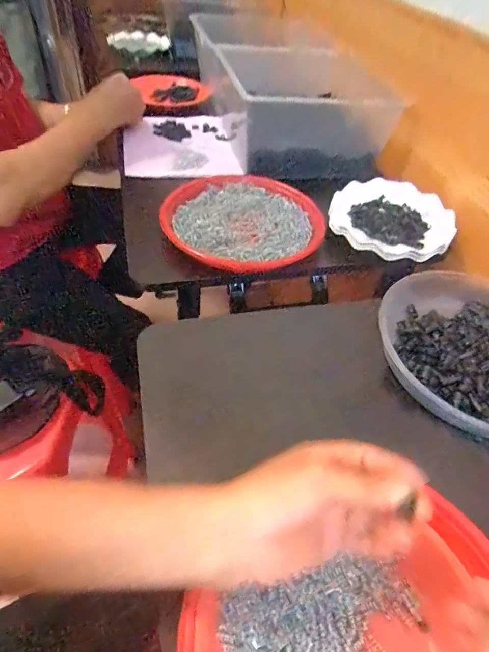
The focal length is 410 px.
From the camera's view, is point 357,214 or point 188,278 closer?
point 188,278

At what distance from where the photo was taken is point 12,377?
69.1 centimetres

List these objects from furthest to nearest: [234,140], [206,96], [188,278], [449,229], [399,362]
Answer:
[206,96], [234,140], [449,229], [188,278], [399,362]

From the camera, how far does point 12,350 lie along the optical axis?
69.2 centimetres

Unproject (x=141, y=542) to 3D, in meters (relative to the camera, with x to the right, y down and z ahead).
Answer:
(-0.061, 0.128, 0.240)

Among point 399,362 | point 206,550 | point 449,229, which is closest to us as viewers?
point 206,550

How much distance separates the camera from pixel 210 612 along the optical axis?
0.882ft

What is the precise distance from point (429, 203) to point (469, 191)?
208 millimetres

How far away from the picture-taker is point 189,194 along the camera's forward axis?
2.160 ft

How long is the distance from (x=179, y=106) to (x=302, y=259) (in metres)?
0.648

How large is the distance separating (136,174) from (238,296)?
0.335m

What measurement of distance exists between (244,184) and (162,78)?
0.534 meters

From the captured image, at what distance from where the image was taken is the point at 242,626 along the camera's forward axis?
0.269 m

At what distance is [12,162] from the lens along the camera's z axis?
0.591 metres

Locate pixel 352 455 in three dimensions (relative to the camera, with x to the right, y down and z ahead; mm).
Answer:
(70, 83, 261)

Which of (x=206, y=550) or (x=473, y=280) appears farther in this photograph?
(x=473, y=280)

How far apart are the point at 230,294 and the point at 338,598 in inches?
14.77

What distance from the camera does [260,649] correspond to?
264 millimetres

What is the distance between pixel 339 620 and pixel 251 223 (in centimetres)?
50.8

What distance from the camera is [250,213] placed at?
2.137 ft

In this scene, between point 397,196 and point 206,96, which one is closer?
point 397,196

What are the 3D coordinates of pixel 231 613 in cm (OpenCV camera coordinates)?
(-0.9, 19.3, 27.2)

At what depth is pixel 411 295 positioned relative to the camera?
51.2cm
